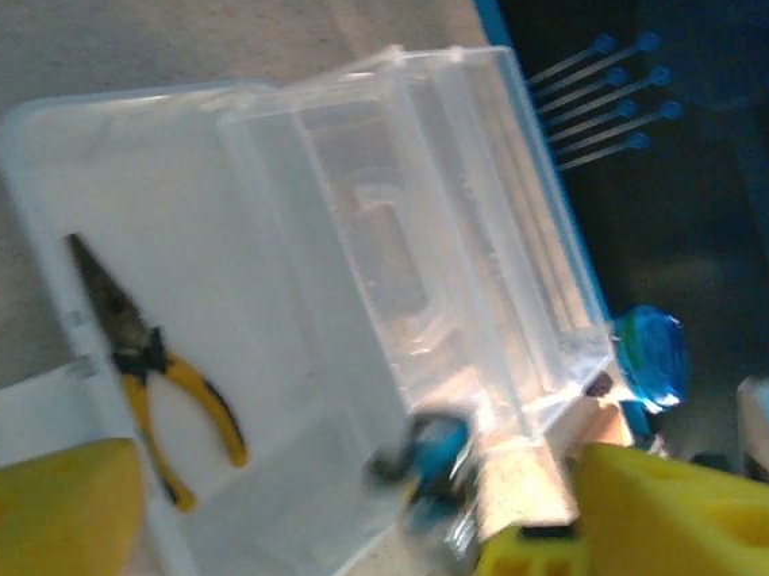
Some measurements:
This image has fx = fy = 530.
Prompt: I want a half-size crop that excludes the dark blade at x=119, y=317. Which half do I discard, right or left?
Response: Left

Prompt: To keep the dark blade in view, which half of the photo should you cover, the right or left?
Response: Right

